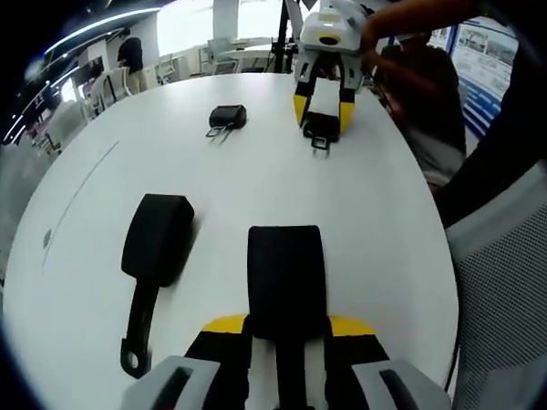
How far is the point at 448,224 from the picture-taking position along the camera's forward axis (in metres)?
0.171

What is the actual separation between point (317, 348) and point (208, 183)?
18.2cm

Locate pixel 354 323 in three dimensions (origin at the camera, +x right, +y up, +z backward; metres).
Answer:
(0.041, -0.061, -0.080)

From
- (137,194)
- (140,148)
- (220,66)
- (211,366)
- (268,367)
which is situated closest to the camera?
(211,366)

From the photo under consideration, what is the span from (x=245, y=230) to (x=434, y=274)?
0.187 metres

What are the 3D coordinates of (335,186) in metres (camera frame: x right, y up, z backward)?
(0.065, 0.020, -0.196)

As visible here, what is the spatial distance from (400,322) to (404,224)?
0.100m

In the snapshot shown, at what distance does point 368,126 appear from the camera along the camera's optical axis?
299 millimetres

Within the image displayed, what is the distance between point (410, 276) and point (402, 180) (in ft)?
0.428

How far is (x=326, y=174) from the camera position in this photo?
206 mm

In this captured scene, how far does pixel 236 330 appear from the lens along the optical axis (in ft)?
0.258

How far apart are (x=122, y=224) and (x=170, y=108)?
0.315 metres

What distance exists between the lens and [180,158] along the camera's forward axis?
0.751 ft

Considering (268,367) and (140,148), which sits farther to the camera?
(140,148)

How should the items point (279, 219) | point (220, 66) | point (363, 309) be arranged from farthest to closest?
point (220, 66), point (279, 219), point (363, 309)

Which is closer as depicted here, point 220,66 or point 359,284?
point 359,284

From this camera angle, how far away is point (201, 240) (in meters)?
0.155

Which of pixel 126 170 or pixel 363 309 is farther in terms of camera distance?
pixel 126 170

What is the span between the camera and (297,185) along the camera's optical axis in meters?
0.195

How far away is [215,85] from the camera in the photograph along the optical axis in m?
0.456

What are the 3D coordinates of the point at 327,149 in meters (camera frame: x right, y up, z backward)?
(0.068, 0.072, -0.234)

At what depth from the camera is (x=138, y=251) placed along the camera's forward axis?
0.119m

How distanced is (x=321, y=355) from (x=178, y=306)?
0.364ft
